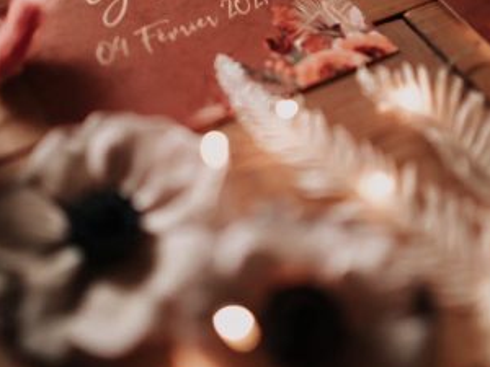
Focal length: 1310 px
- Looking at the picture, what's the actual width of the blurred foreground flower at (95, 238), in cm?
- Around 8.9 centimetres, I'd say.
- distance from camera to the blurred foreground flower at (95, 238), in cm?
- That's 42.4 centimetres.
